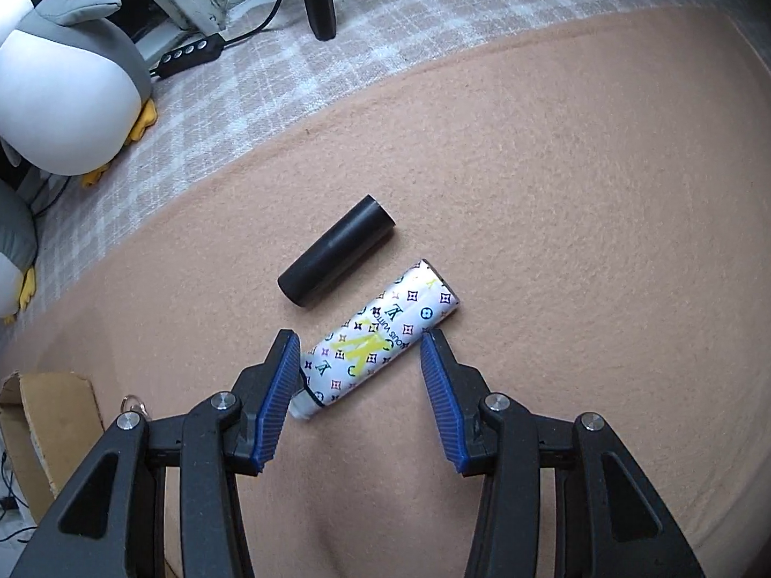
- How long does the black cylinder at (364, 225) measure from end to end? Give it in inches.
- Around 2.0 inches long.
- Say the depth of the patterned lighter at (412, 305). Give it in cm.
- The patterned lighter at (412, 305) sits about 11.9 centimetres away.
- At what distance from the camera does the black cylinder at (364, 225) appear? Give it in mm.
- Roughly 127 millimetres from the viewpoint.
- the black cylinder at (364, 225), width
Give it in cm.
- 1.6 centimetres, roughly.
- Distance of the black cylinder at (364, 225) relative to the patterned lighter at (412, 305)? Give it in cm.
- About 3.5 centimetres apart.
